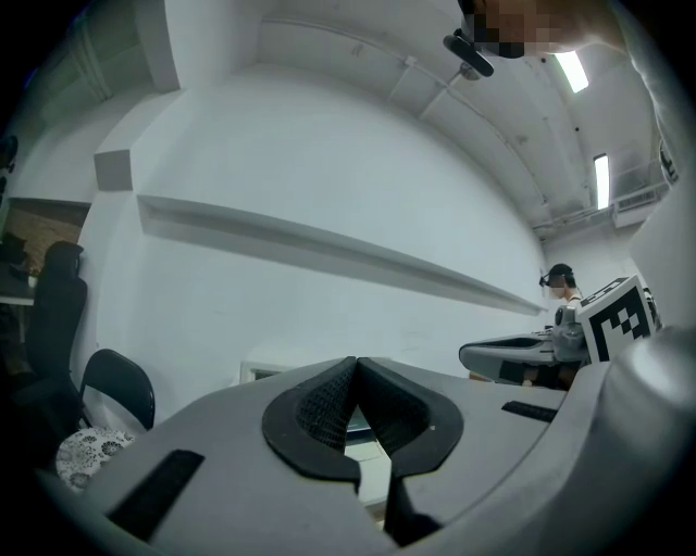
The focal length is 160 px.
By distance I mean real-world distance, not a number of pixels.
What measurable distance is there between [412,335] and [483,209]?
146.7 cm

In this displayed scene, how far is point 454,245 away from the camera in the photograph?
1017 millimetres

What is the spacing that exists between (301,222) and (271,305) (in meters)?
0.406

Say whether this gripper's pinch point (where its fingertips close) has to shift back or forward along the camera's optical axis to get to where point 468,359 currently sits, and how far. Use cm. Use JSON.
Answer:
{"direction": "forward", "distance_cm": 2.5}

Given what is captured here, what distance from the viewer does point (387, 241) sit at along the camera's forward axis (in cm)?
81.1

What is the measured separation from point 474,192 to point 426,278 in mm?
1150

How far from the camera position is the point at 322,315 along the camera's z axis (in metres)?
0.792

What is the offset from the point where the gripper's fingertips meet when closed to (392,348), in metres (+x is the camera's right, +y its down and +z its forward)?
(0.227, 0.362, 0.795)

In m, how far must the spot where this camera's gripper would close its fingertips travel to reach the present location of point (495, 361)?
0.123

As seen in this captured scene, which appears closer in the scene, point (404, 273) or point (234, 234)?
point (234, 234)

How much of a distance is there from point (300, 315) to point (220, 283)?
0.411 metres

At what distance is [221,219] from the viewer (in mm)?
667

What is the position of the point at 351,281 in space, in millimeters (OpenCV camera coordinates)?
(0, 23, 876)

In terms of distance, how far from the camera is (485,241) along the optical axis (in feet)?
4.041

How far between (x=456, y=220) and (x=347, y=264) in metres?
0.905

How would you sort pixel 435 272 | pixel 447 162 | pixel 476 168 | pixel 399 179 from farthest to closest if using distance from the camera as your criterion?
pixel 476 168, pixel 447 162, pixel 435 272, pixel 399 179

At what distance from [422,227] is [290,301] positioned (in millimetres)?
846

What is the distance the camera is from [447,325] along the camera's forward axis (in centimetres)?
110.2

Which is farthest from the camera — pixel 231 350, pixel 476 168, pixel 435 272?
pixel 476 168

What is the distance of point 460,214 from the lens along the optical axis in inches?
44.20

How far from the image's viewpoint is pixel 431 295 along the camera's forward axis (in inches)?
42.32

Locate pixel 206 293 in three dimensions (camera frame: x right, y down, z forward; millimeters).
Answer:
(-671, 75, 609)

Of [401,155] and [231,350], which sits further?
[401,155]

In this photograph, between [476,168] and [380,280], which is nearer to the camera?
[380,280]

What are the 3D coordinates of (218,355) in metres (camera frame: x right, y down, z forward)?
(-0.610, 0.358, 0.585)

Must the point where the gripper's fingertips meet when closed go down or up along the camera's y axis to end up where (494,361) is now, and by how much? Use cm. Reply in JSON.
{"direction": "down", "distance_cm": 2.3}

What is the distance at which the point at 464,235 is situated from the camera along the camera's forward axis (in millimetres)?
1096
